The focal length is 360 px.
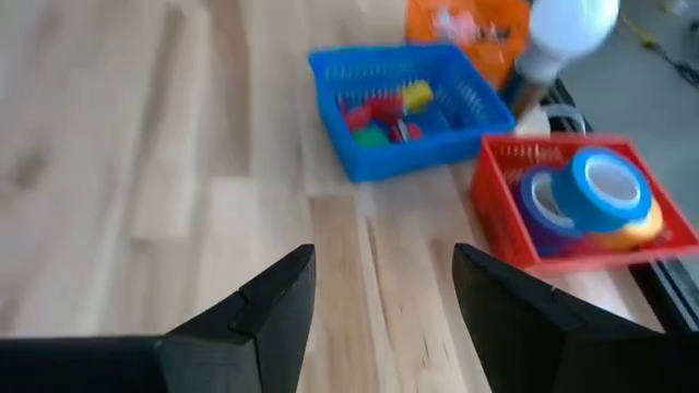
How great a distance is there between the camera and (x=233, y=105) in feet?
1.06

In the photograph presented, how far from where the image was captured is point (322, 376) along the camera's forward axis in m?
0.22

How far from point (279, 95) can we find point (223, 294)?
0.20m

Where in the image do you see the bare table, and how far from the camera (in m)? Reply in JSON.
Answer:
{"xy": [109, 130], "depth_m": 0.283}

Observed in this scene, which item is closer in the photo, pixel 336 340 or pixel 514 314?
pixel 514 314

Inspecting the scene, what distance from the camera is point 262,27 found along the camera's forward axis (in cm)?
39.3

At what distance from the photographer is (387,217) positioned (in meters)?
0.29

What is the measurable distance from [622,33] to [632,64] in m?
0.42

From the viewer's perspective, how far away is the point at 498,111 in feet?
1.00

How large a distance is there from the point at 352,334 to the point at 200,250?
0.392 ft

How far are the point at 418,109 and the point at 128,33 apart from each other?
29.9cm

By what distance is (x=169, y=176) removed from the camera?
0.27 metres

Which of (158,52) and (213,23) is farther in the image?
(213,23)

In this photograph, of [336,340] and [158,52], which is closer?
[336,340]

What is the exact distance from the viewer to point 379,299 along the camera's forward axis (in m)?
0.25

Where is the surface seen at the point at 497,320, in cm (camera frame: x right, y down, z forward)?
(3.2, 2.8, 7.9)

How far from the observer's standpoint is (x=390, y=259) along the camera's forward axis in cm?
27.1

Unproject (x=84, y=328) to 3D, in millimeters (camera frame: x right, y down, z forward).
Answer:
(-161, 78, 207)
